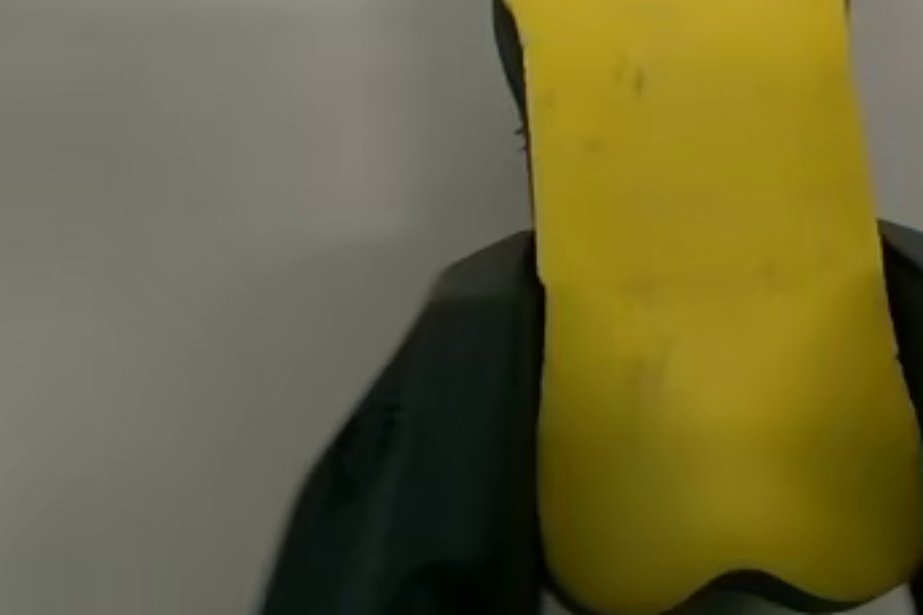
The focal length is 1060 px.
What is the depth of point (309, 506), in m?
0.07
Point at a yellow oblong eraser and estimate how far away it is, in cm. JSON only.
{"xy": [725, 414], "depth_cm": 7.9}
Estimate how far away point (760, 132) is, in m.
0.09
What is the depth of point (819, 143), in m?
0.09
